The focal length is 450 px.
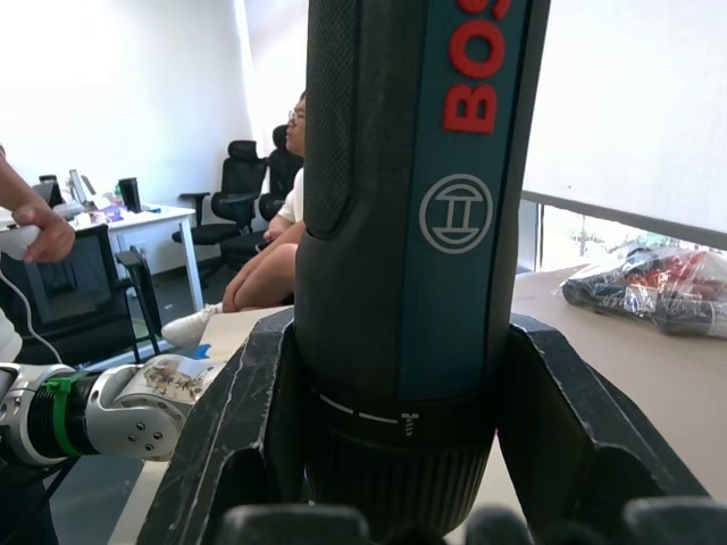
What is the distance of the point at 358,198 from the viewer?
0.063m

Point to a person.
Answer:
(278, 243)

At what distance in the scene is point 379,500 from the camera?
77mm

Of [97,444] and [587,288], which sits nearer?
[97,444]

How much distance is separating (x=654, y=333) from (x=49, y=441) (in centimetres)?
58.4

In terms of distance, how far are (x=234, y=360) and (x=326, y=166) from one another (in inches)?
1.32

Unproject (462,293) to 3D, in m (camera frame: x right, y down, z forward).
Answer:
(0.014, 0.004, 0.066)

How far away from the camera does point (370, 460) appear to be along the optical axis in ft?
0.243

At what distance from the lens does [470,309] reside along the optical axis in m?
0.067

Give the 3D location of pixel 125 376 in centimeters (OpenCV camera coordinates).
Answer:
(-16.4, 7.5, 30.4)

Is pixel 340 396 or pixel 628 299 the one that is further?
pixel 628 299

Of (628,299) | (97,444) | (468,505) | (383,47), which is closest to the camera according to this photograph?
(383,47)

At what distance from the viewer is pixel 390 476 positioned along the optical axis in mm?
75

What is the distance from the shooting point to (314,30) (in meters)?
0.064

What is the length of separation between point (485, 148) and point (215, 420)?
0.052 meters

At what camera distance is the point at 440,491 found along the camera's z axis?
78 mm

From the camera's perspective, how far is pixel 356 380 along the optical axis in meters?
0.071

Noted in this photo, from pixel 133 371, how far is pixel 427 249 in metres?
0.308
